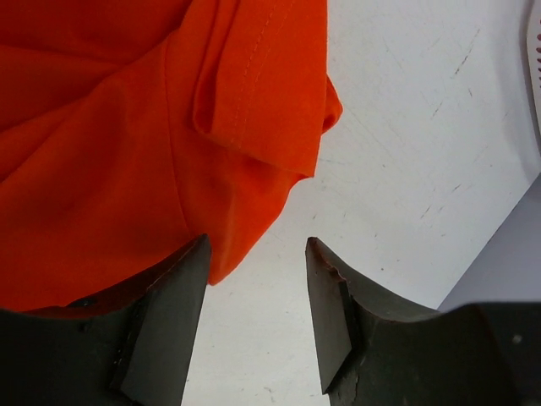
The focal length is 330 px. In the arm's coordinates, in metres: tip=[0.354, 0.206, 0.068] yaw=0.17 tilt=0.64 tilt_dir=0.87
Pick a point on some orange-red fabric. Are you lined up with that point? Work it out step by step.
Orange-red fabric: at (164, 122)
Where the gripper would land if lowered straight down: (237, 223)
Offset right in the picture ≈ -0.030 m
Offset up in the picture ≈ 0.055 m
Picture right, in the arm's axes = (cos(yaw), sin(yaw)) = (cos(0.17), sin(0.17)) = (0.986, 0.169)
Picture up, in the arm's axes = (-sin(yaw), cos(yaw)) = (-0.169, 0.986)
Move = offset right × picture right + offset up × picture up = -0.030 × (0.986, 0.169) + 0.055 × (-0.169, 0.986) = (-0.039, 0.049) m
Target = tip + move = (0.354, 0.206) + (-0.039, 0.049) = (0.315, 0.255) m
Length of the move = √((-0.039)² + 0.049²) = 0.063 m
Lined up (within 0.02 m)? 0.063 ≥ 0.02, so no
